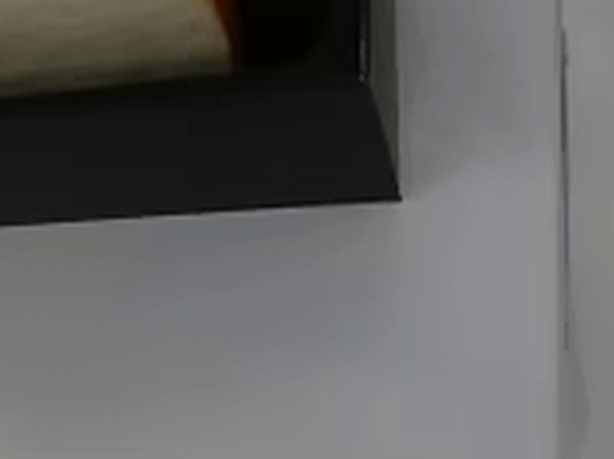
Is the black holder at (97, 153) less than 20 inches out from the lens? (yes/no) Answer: Yes.
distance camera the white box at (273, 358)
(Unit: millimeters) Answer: 307 millimeters.
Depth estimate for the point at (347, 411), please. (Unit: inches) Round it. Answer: 12 inches.
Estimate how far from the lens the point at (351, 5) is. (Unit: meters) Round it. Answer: 0.26 meters.
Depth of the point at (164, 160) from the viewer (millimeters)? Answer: 293 millimeters.
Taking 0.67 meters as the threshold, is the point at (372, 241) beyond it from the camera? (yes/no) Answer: No.
